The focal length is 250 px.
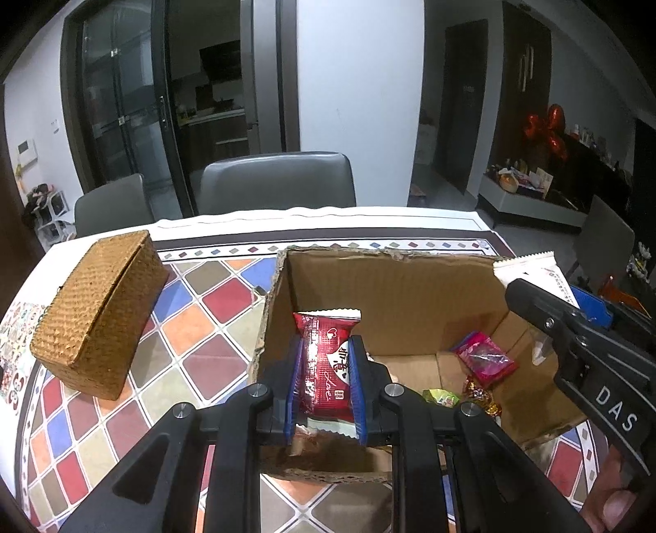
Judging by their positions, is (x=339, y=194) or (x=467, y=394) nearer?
(x=467, y=394)

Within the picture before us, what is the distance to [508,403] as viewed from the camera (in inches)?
7.43

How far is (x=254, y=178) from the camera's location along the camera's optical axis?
0.538 meters

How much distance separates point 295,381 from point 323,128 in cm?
123.0

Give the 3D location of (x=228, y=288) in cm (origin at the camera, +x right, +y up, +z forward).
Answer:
(-14.6, -1.5, 36.4)

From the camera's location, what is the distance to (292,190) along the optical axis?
55.1 centimetres

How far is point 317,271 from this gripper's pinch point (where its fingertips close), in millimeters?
72

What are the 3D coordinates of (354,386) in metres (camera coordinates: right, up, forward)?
(0.011, -0.039, 0.086)

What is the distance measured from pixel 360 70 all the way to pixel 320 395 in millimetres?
1262

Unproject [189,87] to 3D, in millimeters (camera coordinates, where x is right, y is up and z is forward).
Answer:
(-1854, 2615, 2333)

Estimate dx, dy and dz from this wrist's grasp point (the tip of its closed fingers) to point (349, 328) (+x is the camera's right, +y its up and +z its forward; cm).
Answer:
(1.2, 1.1, -1.1)

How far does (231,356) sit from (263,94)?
4.347 ft

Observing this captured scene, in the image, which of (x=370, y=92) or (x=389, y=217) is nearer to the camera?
(x=389, y=217)

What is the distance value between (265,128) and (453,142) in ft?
7.925

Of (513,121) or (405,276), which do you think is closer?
(405,276)

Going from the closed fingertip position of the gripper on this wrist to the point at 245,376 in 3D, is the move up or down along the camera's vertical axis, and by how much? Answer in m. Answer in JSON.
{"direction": "down", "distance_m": 0.076}

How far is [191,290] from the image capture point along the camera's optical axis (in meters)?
0.360

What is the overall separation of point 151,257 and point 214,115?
3128mm

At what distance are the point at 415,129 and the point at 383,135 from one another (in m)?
0.173

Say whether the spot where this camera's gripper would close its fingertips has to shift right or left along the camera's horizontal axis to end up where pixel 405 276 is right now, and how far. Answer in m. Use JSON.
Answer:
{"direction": "right", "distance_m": 0.063}

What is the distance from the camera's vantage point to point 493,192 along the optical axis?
5.892 feet

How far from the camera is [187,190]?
133.6cm

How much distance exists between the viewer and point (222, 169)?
0.523m

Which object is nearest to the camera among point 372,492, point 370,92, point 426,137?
point 372,492

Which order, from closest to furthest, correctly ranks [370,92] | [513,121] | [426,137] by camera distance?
[370,92]
[513,121]
[426,137]

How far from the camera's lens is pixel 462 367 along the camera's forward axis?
0.802 ft

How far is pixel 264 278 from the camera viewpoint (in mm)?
380
